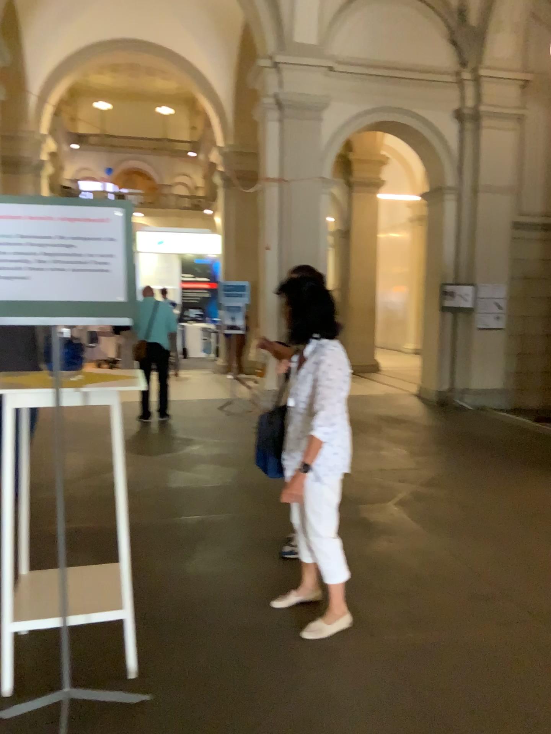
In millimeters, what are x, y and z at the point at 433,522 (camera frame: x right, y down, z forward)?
(1066, 1069, 4137)

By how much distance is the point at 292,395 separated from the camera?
2.73m

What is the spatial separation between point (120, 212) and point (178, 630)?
187 centimetres

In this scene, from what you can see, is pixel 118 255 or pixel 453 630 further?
pixel 453 630

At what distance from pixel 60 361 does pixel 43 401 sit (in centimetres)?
19

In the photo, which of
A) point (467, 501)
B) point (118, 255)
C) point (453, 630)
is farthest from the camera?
point (467, 501)

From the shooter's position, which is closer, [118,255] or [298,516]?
[118,255]

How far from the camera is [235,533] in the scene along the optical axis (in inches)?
155

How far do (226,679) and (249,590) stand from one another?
0.72 m

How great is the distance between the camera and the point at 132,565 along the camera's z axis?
11.2 ft

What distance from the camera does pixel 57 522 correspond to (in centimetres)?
207

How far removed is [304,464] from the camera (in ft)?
8.65

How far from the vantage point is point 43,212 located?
75.2 inches

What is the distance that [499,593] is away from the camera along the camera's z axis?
10.3 ft

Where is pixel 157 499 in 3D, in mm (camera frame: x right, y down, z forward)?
(-913, 1031, 4672)

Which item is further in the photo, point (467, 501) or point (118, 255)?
point (467, 501)

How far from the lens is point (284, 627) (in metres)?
2.75

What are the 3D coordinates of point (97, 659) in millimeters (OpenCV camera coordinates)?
(-739, 1217, 2510)

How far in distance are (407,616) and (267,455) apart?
1.02 metres

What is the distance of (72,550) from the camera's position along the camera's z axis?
11.7 feet

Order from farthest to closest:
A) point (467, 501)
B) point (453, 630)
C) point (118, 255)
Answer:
point (467, 501) → point (453, 630) → point (118, 255)

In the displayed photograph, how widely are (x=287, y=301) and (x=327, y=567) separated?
49.0 inches

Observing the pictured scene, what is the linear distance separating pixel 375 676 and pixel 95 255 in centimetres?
194
